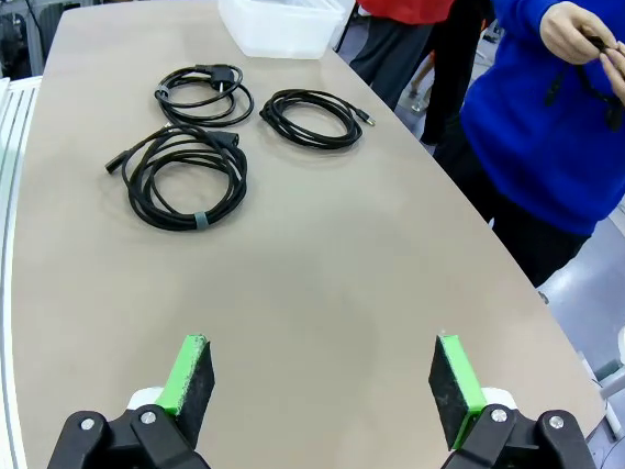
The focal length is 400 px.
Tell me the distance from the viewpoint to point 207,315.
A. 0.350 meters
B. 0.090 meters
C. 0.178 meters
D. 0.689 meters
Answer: A. 0.350 meters
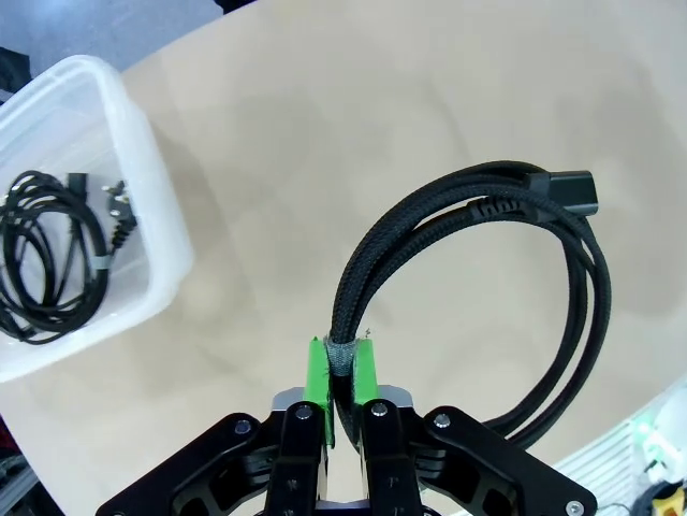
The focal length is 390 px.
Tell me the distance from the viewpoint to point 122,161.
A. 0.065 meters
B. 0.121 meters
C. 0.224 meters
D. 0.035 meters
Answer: C. 0.224 meters
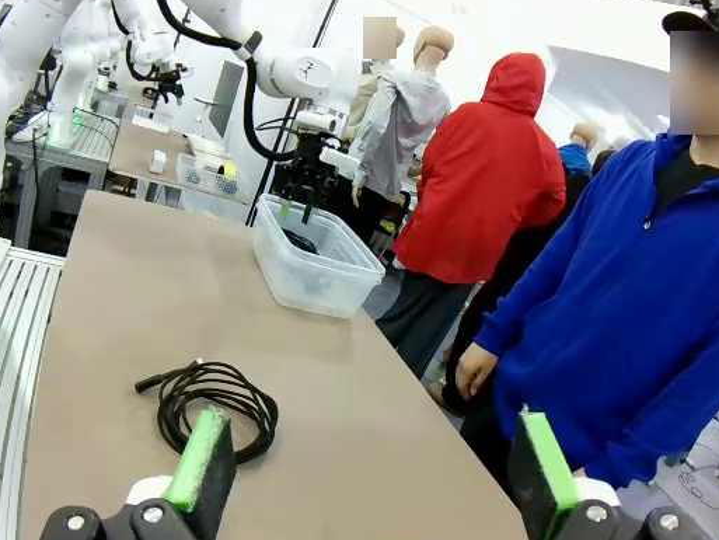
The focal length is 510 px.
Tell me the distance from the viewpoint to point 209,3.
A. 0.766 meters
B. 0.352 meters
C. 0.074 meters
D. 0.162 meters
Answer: A. 0.766 meters
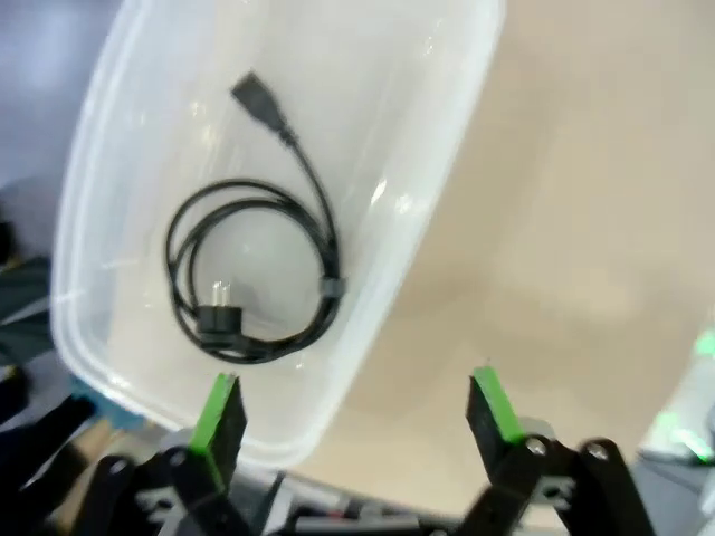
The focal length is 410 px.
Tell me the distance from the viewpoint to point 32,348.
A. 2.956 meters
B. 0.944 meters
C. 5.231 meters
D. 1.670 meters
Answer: B. 0.944 meters
